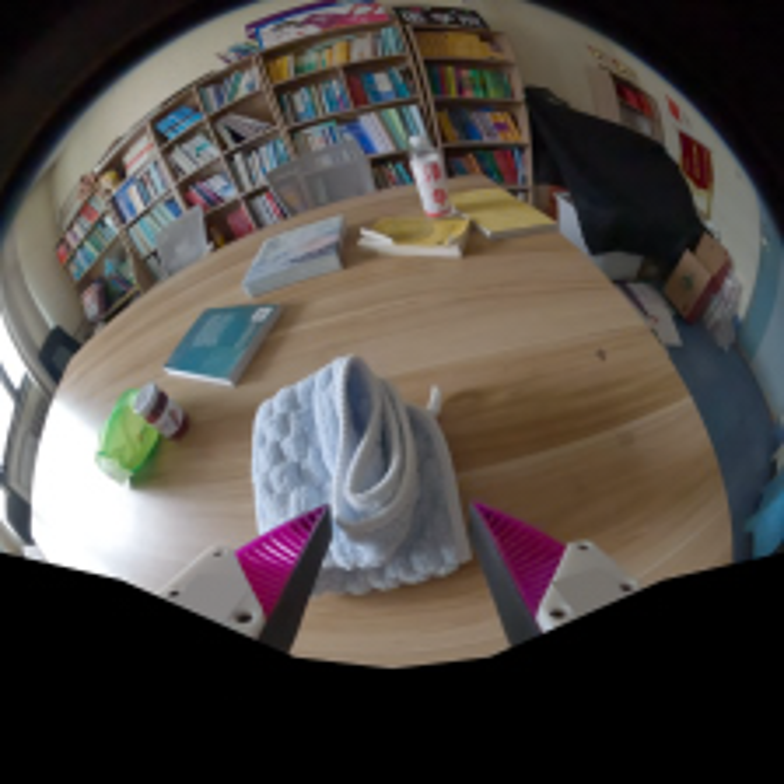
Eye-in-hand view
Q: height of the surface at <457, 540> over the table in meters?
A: 0.045 m
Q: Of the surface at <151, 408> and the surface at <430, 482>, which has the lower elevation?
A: the surface at <430, 482>
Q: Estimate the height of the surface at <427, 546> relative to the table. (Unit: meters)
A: 0.042 m
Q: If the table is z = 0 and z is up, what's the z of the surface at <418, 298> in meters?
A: 0.000 m
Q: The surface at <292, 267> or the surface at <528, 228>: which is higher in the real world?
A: the surface at <292, 267>
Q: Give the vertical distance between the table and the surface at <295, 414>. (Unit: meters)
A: 0.101 m
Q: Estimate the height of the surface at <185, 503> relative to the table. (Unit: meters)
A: 0.000 m
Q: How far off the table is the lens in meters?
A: 0.294 m
